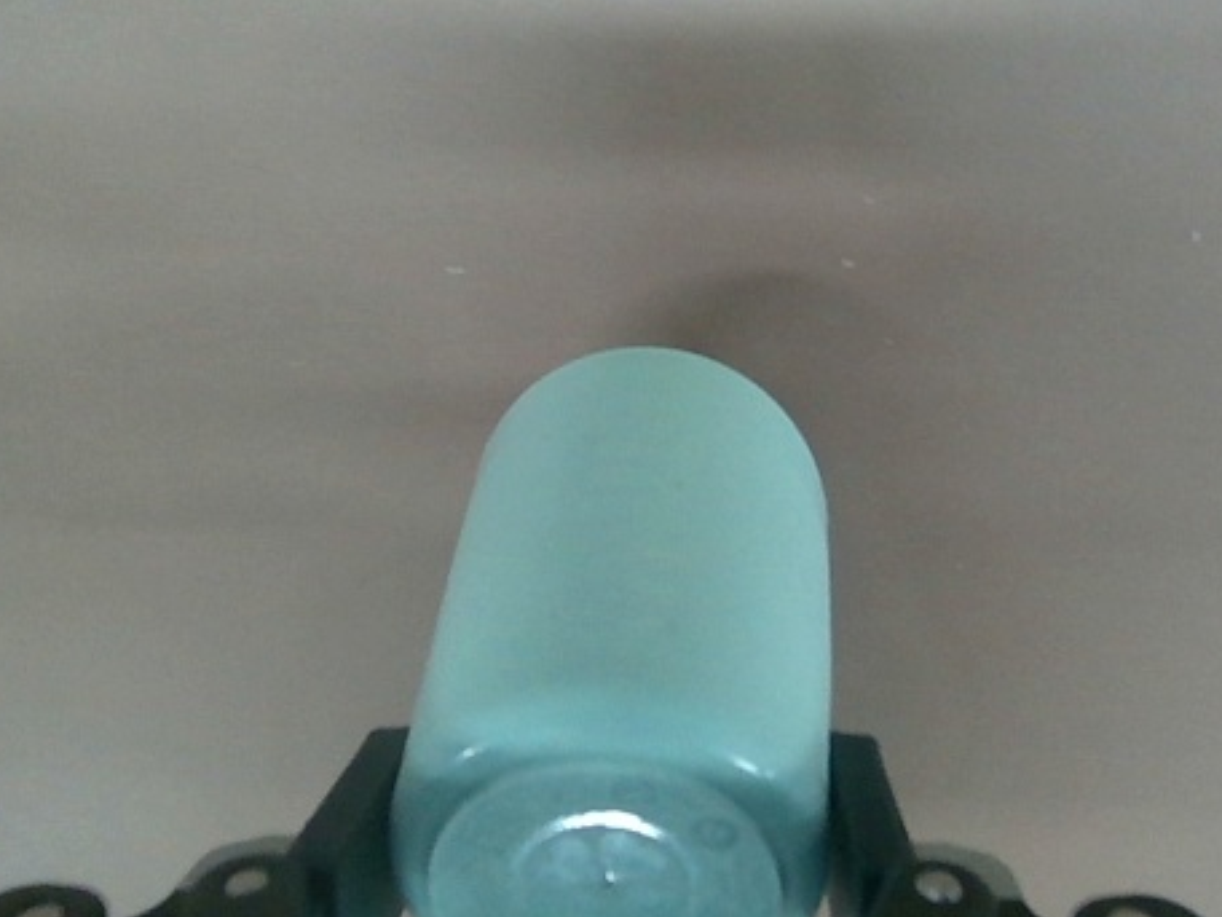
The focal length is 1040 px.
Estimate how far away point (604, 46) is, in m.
0.267
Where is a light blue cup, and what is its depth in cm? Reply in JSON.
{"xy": [612, 797], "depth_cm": 12.3}
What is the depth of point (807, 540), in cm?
17.5
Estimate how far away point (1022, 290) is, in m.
0.288
